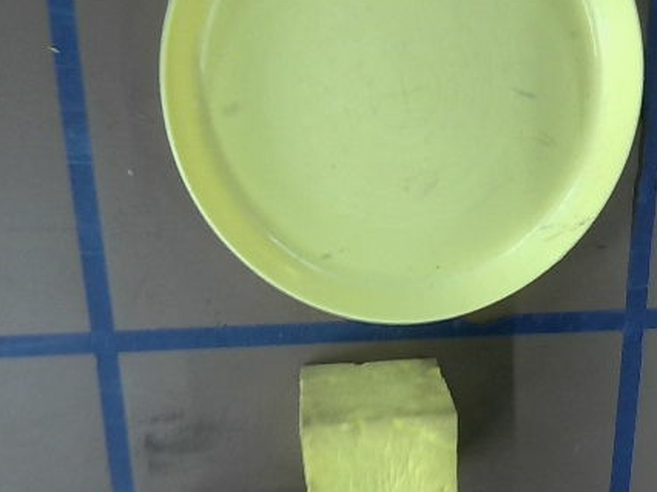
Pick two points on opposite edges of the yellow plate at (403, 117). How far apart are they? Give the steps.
Real span: about 18.3 cm
Edge pixels: (168, 132), (633, 132)
Span in the image = 633 - 168 = 465 px
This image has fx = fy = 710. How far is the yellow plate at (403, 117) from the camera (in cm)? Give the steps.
Distance = focal length * real span / span in the image = 710 * 18.3 / 465 = 27.9 cm
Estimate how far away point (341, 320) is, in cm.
31.5
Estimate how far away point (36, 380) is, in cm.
31.1
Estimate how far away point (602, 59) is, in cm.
28.7
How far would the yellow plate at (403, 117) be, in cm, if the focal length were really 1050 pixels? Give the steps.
Distance = focal length * real span / span in the image = 1050 * 18.3 / 465 = 41.3 cm
